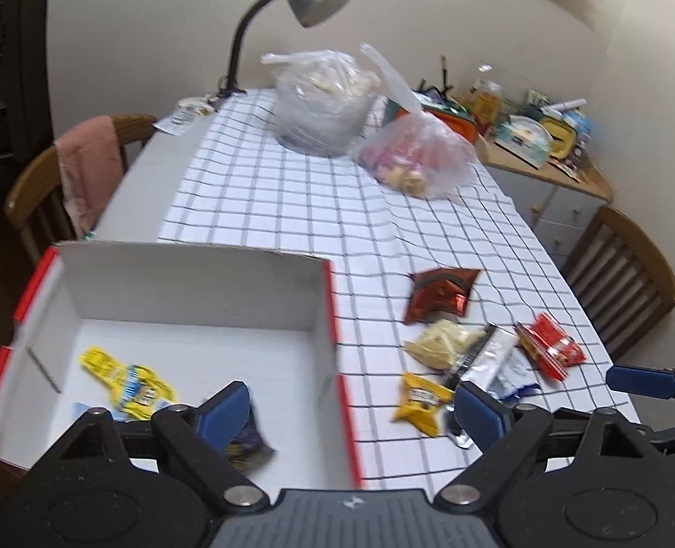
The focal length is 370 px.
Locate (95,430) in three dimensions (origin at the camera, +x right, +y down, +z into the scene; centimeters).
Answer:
(-6.5, 4.0, 7.6)

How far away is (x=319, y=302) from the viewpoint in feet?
1.194

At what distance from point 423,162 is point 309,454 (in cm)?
53.3

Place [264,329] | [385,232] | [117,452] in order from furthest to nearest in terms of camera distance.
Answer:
[385,232] > [264,329] > [117,452]

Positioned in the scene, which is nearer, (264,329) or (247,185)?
(264,329)

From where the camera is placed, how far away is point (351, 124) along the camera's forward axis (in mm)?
692

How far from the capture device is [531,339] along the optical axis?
424 mm

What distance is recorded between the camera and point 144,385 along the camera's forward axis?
0.302 metres

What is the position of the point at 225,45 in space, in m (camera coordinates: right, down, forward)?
(-0.314, -0.635, 0.848)

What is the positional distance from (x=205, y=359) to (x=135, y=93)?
3.083ft

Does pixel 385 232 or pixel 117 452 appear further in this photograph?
pixel 385 232

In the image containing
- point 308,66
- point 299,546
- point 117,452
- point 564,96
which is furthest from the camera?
point 564,96

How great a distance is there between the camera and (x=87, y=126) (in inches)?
24.06

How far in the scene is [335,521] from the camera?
5.1cm

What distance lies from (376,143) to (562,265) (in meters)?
0.944

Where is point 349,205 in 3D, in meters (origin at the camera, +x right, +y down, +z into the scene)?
(0.020, -0.115, 0.612)

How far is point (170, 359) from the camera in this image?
0.341 m

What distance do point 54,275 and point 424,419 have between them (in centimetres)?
38.7

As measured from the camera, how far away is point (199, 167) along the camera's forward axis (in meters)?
0.602

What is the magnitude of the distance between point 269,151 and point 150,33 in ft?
1.927

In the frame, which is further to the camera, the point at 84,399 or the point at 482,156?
the point at 482,156

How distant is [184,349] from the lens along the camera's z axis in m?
0.353

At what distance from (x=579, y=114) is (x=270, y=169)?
112.2cm
